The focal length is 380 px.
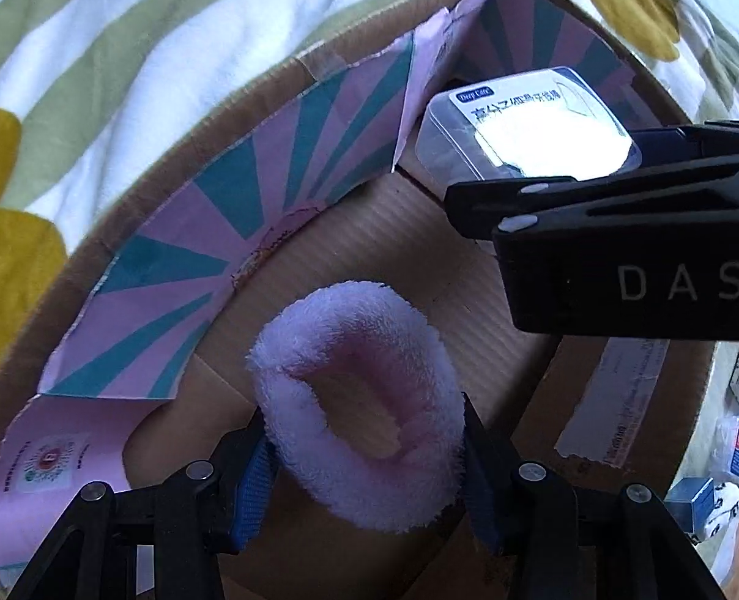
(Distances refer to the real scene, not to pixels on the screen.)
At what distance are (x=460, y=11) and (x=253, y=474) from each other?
7.02 inches

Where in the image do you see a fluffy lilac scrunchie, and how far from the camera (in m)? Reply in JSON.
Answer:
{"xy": [361, 402], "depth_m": 0.167}

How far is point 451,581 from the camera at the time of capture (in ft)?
0.41

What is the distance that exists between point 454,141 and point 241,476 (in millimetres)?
112

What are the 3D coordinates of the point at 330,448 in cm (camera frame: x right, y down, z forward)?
(-1.0, 3.8, 9.3)

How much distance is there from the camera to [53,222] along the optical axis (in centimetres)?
15.9

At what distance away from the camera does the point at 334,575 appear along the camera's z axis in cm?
14.4

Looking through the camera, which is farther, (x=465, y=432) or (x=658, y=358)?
(x=658, y=358)

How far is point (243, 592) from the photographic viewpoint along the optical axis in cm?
12.3

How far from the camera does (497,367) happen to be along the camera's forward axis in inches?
7.21

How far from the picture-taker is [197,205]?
0.09 meters

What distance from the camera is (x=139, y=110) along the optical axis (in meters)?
0.17

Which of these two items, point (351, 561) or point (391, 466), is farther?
point (351, 561)

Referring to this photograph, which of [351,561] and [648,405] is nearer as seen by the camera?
[648,405]

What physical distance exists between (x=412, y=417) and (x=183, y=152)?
0.289ft

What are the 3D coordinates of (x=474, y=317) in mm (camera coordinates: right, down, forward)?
(53, 9, 186)

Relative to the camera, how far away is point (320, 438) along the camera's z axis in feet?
0.30

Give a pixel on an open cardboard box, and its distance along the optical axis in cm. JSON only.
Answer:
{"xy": [343, 592], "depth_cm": 14.2}

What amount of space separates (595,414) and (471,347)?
0.237 feet
